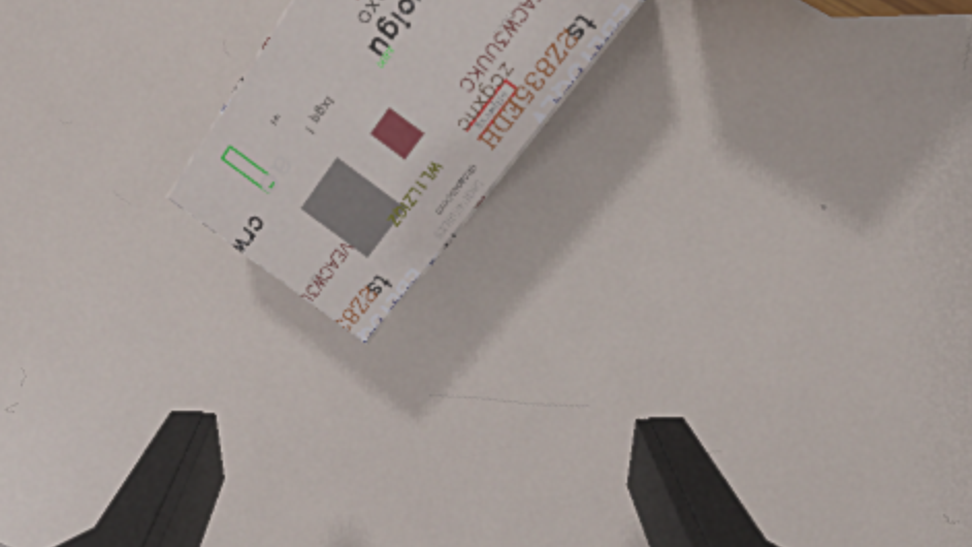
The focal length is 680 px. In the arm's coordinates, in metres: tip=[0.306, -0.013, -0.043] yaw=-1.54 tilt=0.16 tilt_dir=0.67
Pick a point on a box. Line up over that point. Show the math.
Box: pixel (424, 50)
Where the gripper would land: (445, 309)
Gap right in the image ≈ -0.001 m
Gap up in the image ≈ 0.058 m
Image right, in the arm's axes = (cos(yaw), sin(yaw)) = (cos(-1.54), sin(-1.54)) = (0.031, -1.000)
Image up, in the arm's axes = (-sin(yaw), cos(yaw)) = (1.000, 0.031)
Move = gap right × image right + gap up × image up = -0.001 × (0.031, -1.000) + 0.058 × (1.000, 0.031) = (0.058, 0.003) m
Target = tip + move = (0.306, -0.013) + (0.058, 0.003) = (0.364, -0.010) m
Length of the move = √(0.058² + 0.003²) = 0.058 m
Already lined up (within 0.02 m)? 0.058 ≥ 0.02, so no
